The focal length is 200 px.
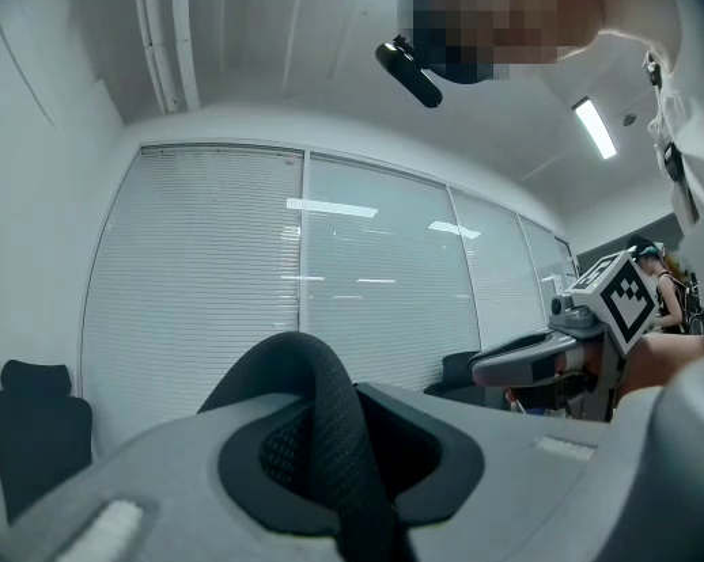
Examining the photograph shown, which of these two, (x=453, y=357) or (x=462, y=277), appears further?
(x=462, y=277)

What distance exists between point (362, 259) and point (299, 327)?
1.525ft

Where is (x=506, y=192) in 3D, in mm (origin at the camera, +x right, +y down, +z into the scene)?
(1711, -986, 1892)

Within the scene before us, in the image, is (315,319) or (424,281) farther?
(424,281)

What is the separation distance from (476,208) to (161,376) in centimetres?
232.2

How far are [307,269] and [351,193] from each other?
1.799ft

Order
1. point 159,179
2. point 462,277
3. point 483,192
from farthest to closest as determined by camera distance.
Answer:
point 483,192 > point 462,277 > point 159,179

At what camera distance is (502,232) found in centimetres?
162.4

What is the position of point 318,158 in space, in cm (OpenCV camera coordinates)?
(-19.8, -76.8, 115.6)

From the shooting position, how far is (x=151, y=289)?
2.201 feet

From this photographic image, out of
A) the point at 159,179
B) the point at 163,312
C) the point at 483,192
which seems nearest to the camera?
the point at 163,312

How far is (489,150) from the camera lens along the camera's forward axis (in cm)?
202.7

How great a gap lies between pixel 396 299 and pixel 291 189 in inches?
32.32

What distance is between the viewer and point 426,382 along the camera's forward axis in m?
0.987

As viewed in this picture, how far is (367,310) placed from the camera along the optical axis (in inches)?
38.84

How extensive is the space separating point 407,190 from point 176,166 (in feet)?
4.751

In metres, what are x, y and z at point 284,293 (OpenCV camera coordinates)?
(-0.300, 0.057, 0.881)

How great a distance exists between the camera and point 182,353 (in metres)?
0.660

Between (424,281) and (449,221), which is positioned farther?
(449,221)

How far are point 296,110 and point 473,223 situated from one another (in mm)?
1585

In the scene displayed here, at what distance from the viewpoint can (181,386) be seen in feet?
2.035

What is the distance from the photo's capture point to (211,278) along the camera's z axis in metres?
0.785

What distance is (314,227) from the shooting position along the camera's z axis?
3.329ft
